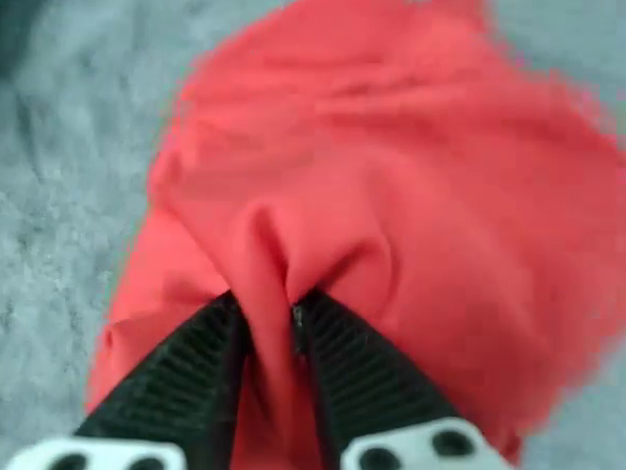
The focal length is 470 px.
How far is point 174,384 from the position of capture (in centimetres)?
9.3

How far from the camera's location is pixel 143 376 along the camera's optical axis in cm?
9.4

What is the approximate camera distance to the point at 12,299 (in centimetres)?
19.2

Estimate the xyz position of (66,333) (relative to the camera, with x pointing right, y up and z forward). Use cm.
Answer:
(-10.2, -4.0, 19.7)

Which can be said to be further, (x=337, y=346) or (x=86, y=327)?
(x=86, y=327)

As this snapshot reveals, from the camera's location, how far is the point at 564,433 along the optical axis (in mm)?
231

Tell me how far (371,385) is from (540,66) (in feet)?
0.52

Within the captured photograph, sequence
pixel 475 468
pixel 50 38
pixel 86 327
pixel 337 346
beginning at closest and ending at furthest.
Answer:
1. pixel 475 468
2. pixel 337 346
3. pixel 50 38
4. pixel 86 327

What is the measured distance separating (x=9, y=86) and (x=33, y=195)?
0.133 ft

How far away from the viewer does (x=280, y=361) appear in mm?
131

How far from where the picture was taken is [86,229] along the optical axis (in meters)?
0.19

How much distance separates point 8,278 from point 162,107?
0.09 m

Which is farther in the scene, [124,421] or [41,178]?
[41,178]

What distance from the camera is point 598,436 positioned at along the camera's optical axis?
0.23 m

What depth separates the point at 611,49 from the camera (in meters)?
0.19

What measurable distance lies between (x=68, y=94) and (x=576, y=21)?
19.8cm

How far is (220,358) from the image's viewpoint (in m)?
0.10

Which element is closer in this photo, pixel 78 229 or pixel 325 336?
pixel 325 336

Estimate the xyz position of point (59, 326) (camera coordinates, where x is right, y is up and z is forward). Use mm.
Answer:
(-104, -38, 196)

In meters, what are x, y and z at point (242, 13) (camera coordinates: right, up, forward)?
(-0.026, 0.082, 0.175)

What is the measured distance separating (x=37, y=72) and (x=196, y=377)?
0.461 ft

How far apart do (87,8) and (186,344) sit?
0.14 m

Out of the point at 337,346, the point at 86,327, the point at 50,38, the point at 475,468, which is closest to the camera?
the point at 475,468
